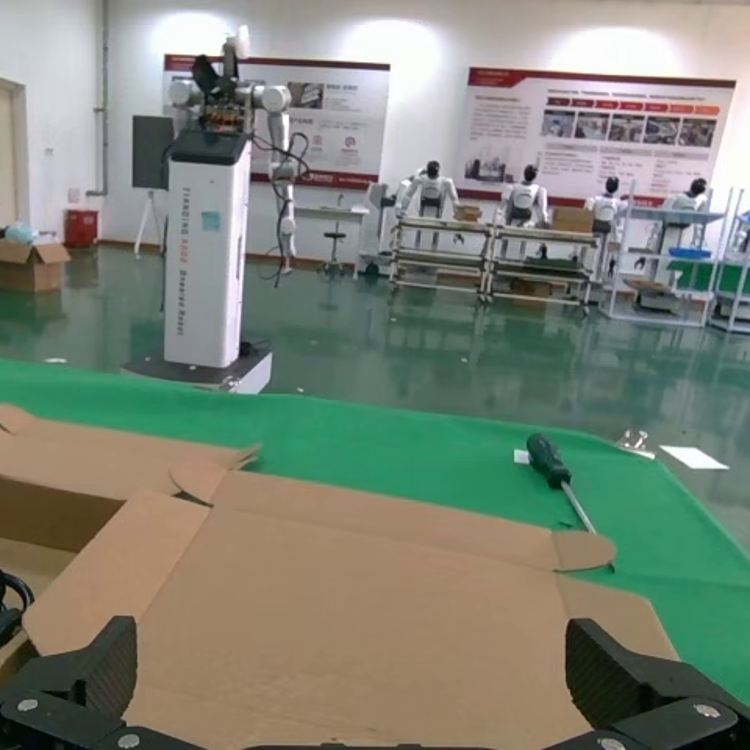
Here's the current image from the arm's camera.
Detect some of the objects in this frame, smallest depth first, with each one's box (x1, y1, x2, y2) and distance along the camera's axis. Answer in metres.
- screwdriver: [527, 434, 597, 534]; 0.661 m
- white humanoid robot: [125, 27, 305, 394]; 2.557 m
- white paper: [661, 445, 730, 470]; 2.908 m
- metal rack: [602, 191, 734, 328]; 5.915 m
- metal rack: [486, 225, 602, 311]; 6.130 m
- brown cardboard carton: [552, 206, 594, 234]; 6.137 m
- red and white poster: [456, 69, 734, 205]; 6.234 m
- white humanoid robot: [495, 166, 550, 258]; 6.234 m
- white humanoid robot: [398, 161, 459, 250]; 6.327 m
- metal rack: [389, 217, 492, 298]; 6.417 m
- red and white poster: [162, 55, 391, 189]; 6.526 m
- red bin: [66, 209, 98, 248]; 6.777 m

